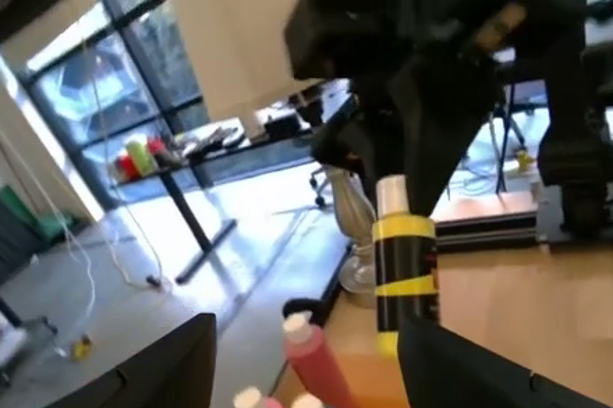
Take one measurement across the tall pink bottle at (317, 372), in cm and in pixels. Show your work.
True size ≈ 4.2 cm
Endpoints: (301, 380), (335, 364)
Size in the image = √((335 - 301)² + (380 - 364)²) = 38 px
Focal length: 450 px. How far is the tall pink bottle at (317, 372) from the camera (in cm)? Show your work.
Distance = focal length · true size / size in the image = 450 · 4.2 / 38 = 49.7 cm
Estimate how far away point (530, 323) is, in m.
0.565
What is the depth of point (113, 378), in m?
0.071
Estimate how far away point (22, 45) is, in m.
4.194
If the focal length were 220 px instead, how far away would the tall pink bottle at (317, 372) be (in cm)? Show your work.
Distance = focal length · true size / size in the image = 220 · 4.2 / 38 = 24.3 cm
